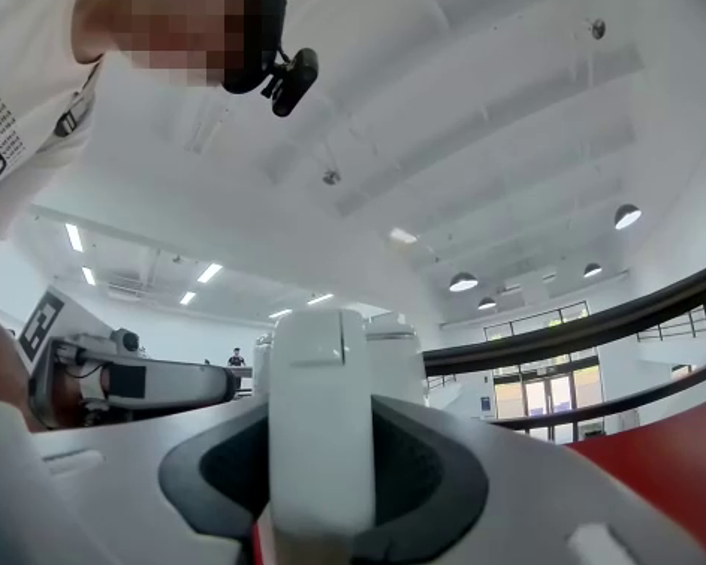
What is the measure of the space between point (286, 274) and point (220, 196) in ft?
4.45

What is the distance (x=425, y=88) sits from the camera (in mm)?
2222

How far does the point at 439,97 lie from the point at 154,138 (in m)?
3.54

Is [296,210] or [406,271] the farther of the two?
[406,271]

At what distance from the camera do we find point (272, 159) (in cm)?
288.9

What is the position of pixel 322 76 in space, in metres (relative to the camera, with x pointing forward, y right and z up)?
(1.943, -0.278, 2.263)

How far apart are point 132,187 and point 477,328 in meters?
9.33

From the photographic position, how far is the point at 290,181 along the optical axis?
132.88 inches

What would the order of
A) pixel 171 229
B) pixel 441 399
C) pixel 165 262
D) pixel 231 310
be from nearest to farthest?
1. pixel 171 229
2. pixel 165 262
3. pixel 441 399
4. pixel 231 310

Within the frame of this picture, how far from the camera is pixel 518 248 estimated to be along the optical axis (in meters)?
5.63

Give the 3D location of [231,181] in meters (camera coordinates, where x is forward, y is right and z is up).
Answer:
(2.570, -1.593, 1.360)

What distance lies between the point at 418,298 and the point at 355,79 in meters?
5.35

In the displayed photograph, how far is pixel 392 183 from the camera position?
3.60m

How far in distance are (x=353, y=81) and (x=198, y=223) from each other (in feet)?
7.89

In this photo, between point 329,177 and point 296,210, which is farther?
point 296,210

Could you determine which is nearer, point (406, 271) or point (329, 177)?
point (329, 177)

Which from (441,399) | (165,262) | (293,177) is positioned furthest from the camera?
(441,399)

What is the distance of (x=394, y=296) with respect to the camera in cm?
525.1

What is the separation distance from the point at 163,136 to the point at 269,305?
6.07m

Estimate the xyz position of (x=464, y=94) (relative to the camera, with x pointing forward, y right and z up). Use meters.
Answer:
(2.282, 1.493, 2.400)

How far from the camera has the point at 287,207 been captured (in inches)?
130.04

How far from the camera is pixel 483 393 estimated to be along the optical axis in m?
6.64

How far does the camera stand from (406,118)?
2643 mm
